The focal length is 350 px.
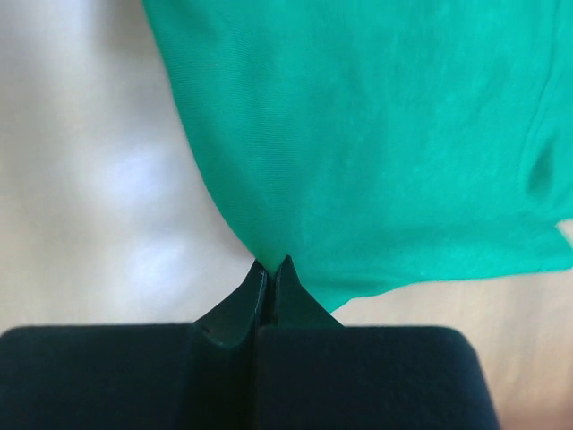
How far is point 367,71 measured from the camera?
161mm

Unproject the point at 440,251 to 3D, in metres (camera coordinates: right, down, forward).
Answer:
(0.084, 0.019, 0.194)

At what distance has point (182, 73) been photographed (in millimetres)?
152

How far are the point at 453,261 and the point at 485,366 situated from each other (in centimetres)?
9.2

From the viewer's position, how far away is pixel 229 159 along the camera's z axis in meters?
0.17

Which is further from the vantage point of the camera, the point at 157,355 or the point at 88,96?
the point at 88,96

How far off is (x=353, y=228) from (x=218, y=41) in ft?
0.36

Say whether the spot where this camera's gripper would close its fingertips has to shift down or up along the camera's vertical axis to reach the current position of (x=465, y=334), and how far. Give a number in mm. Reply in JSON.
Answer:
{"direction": "down", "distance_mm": 55}

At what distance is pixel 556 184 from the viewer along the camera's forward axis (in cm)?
19.0

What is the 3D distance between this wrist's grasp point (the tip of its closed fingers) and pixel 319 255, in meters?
0.04

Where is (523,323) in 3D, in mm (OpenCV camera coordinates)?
(152, 69, 225)

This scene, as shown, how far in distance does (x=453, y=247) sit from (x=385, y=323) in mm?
60

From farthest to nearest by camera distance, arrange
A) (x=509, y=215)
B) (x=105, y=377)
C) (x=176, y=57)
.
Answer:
(x=509, y=215) > (x=176, y=57) > (x=105, y=377)

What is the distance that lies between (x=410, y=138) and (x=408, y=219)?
0.141 feet

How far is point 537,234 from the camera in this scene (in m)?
0.20

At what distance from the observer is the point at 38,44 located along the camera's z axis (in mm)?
145

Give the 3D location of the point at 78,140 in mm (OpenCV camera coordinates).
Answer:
(-96, -35, 158)

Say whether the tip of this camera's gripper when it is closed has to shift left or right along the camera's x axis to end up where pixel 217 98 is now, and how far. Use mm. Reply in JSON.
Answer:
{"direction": "left", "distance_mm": 26}

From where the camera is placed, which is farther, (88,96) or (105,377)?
(88,96)

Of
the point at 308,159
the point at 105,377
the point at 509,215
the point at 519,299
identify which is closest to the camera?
the point at 105,377

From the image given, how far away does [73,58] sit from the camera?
0.486 feet

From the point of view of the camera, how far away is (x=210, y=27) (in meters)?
0.15

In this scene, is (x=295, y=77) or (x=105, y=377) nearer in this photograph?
(x=105, y=377)

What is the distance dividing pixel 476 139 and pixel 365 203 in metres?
0.07

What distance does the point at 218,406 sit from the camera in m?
0.05

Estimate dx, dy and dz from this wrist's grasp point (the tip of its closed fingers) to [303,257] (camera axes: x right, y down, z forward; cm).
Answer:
(1.3, 0.2, 3.6)

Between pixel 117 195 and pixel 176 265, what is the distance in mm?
45
